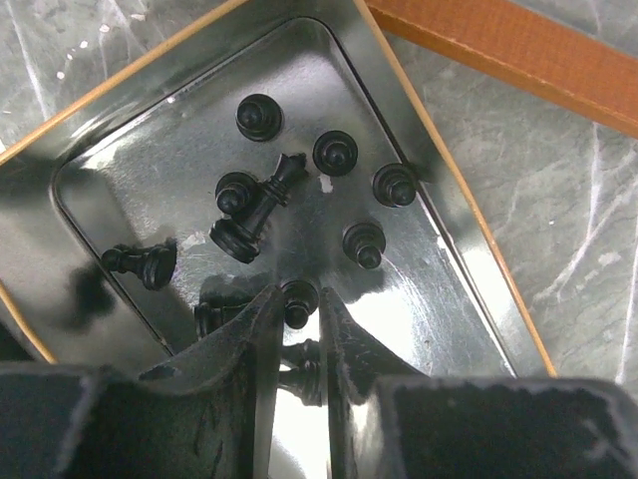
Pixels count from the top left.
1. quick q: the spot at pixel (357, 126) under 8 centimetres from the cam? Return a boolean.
False
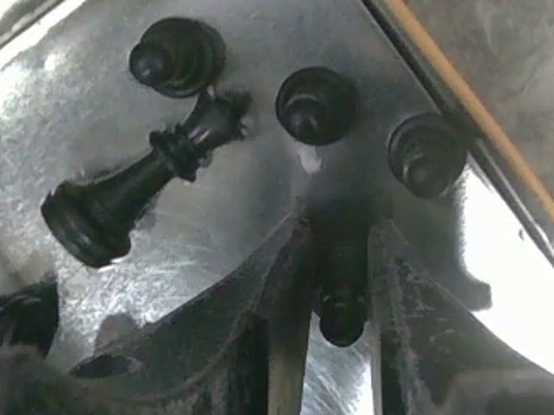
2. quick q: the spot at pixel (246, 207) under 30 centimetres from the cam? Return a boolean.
True
